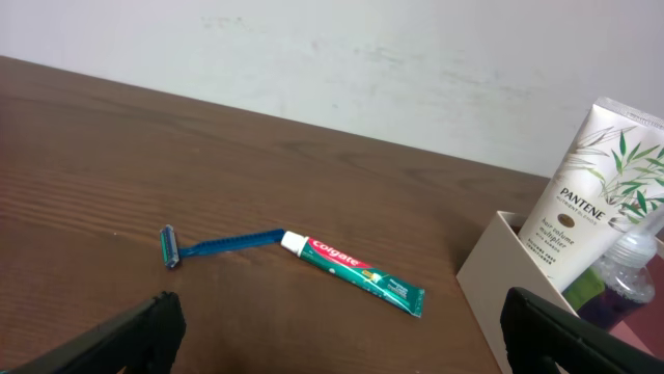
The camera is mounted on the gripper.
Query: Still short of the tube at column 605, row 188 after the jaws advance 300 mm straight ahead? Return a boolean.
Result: false
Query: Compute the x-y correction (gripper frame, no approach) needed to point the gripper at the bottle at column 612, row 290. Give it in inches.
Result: To center the bottle at column 612, row 290 on the tool axis, the gripper moves 8.4 in to the right and 4.3 in down.
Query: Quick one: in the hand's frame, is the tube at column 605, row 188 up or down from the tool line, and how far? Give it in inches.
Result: The up/down offset of the tube at column 605, row 188 from the tool axis, in the gripper's own frame, is 1.2 in down.
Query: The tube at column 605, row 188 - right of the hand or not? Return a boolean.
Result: true
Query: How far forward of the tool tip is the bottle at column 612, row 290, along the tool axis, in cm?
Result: Still 12.4 cm.
